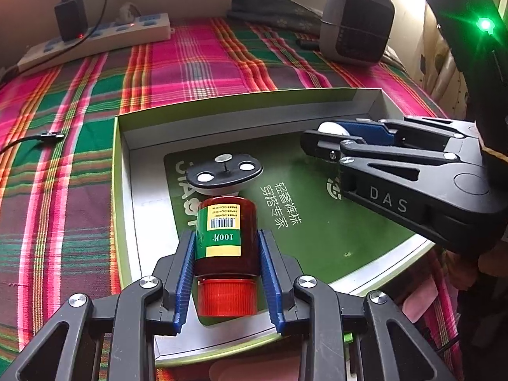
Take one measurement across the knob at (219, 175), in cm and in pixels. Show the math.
True size ≈ 4.5 cm
Edges: (191, 186), (259, 161)
Size in the image = √((259 − 191)² + (186 − 161)²) = 72 px
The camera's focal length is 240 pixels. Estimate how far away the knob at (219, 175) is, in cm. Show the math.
Distance = focal length × true size / size in the image = 240 × 4.5 / 72 = 15.0 cm
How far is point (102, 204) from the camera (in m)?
0.144
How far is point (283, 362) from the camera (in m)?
0.080
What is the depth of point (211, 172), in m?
0.140
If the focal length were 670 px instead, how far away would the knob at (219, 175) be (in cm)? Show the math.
Distance = focal length × true size / size in the image = 670 × 4.5 / 72 = 41.9 cm
